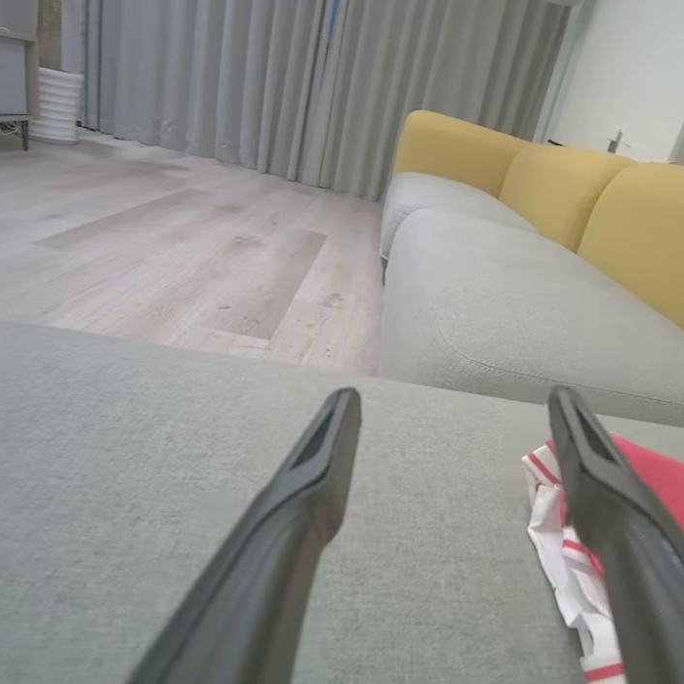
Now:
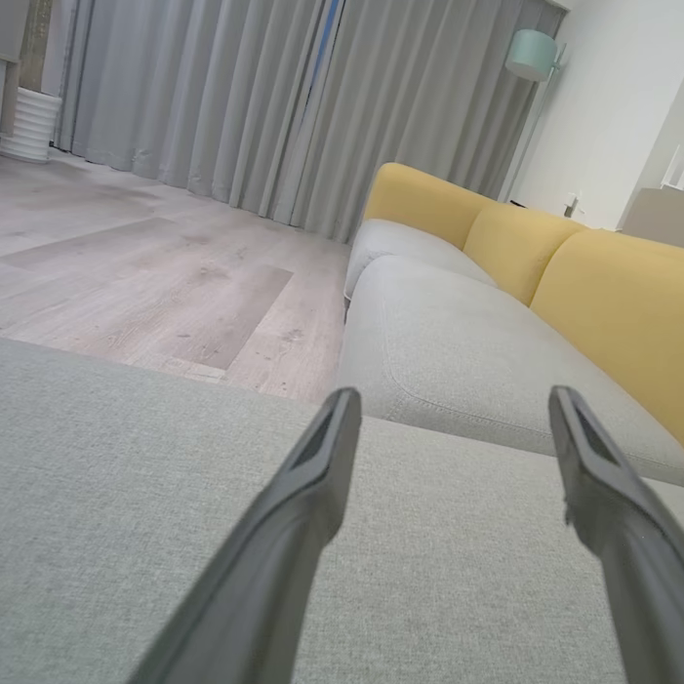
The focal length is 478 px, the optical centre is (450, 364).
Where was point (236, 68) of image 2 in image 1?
[251, 25]
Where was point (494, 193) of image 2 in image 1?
[529, 134]
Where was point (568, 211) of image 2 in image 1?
[612, 145]
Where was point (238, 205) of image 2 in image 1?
[266, 170]
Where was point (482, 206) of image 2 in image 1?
[517, 148]
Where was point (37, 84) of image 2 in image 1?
[57, 62]
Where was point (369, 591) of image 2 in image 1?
[458, 612]
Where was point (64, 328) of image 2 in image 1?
[107, 307]
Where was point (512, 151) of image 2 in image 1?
[546, 87]
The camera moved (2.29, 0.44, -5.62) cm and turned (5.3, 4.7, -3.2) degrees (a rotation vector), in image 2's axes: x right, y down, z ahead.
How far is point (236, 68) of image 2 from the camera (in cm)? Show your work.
Same point in image 1: (251, 25)
Lens distortion: too large to triangulate
Depth ≈ 307.5 cm
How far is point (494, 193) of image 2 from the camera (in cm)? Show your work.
Same point in image 1: (529, 134)
Lens distortion: small
With the camera's turn undone = (529, 134) rotated by (-5.3, -4.7, 3.2) degrees = (498, 192)
Disparity in x = 498 - 494 = 4 px, too small to triangulate
Depth ≈ 364.0 cm
